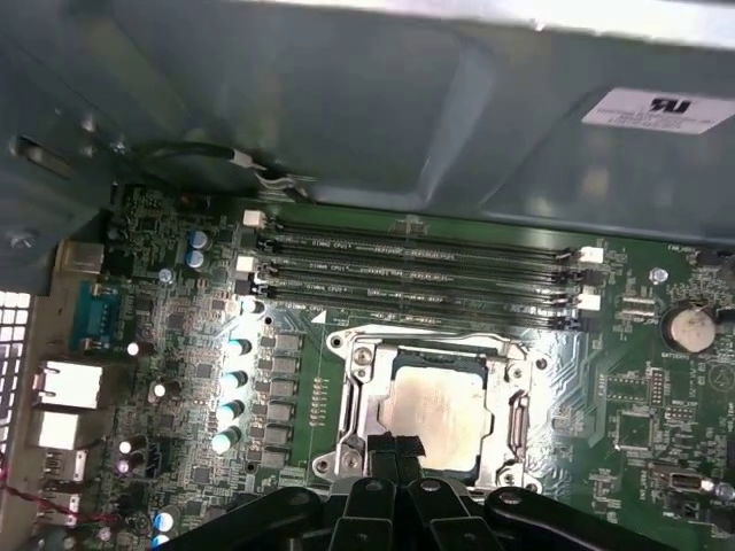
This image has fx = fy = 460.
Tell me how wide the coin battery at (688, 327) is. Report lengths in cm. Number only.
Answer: 2.4
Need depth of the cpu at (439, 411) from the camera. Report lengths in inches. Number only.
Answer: 7.9
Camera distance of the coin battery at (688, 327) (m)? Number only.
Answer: 0.206
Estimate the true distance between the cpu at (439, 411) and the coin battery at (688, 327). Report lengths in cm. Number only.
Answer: 12.1
